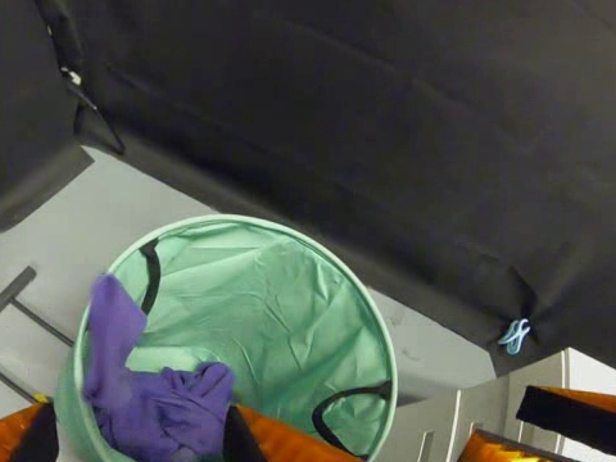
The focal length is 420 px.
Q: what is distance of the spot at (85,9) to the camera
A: 23.9 inches
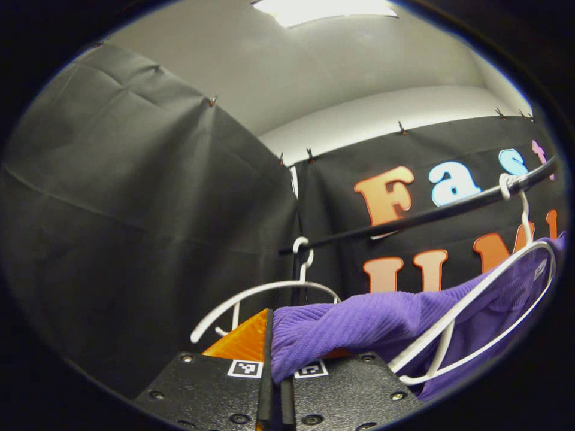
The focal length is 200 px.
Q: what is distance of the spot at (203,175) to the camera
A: 20.1 inches
